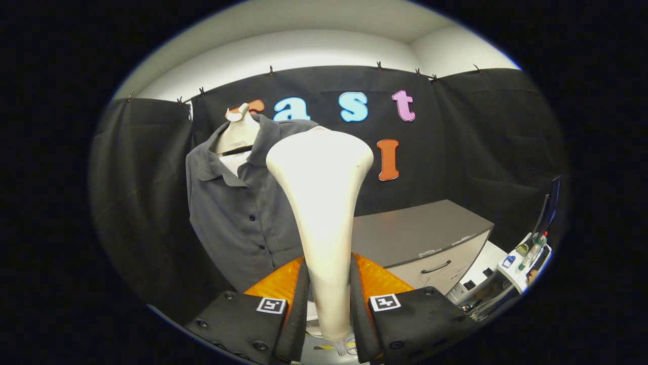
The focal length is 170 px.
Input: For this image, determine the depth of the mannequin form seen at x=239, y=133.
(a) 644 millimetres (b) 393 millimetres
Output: b
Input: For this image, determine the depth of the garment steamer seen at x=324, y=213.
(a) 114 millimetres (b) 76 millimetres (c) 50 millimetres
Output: a
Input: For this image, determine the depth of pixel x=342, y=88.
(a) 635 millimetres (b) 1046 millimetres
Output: b
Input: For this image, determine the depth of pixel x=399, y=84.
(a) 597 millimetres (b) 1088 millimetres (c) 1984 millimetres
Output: b
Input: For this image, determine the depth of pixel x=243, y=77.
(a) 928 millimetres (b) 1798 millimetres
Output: a
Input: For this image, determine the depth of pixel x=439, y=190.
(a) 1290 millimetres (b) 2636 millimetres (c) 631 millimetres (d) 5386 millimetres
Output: a
